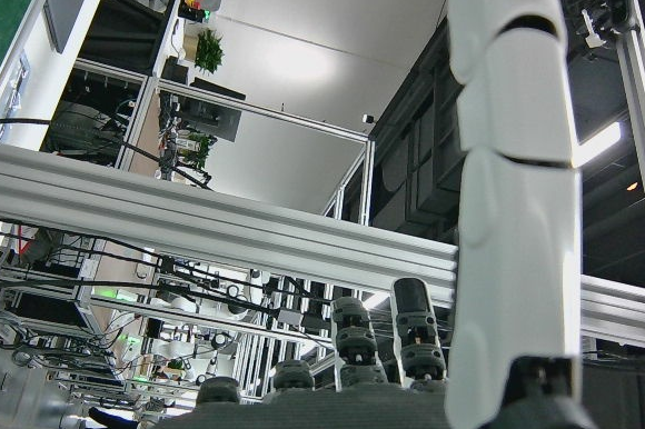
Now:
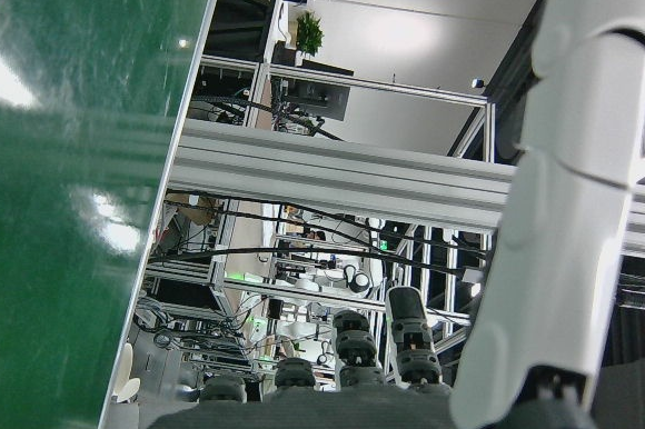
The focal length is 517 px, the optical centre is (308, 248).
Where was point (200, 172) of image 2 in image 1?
[13, 200]
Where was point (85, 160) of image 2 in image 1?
out of view
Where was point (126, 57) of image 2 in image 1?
out of view
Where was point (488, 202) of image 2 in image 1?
[303, 250]
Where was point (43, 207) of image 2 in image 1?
out of view
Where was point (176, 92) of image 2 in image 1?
out of view
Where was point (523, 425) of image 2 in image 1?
on the gripper
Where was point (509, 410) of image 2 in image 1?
on the gripper
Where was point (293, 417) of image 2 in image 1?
on the gripper
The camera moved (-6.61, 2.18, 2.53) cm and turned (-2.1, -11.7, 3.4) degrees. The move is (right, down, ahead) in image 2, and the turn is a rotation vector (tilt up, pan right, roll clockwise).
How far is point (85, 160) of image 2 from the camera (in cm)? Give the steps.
In image 1: out of view, so can't triangulate
Depth by eye ≈ 19.0 cm
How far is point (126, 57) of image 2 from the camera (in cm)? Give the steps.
In image 1: out of view, so can't triangulate
Depth by eye ≈ 21.3 cm
